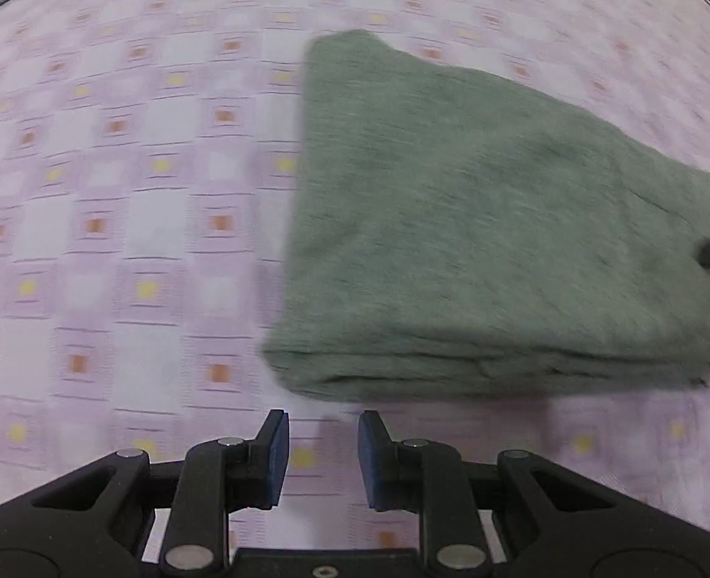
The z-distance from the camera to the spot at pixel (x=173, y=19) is 25 cm.
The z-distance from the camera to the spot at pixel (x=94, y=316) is 18 cm.
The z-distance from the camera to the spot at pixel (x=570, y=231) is 19 cm.
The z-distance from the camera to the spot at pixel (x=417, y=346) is 16 cm.
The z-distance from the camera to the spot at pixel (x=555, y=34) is 28 cm.
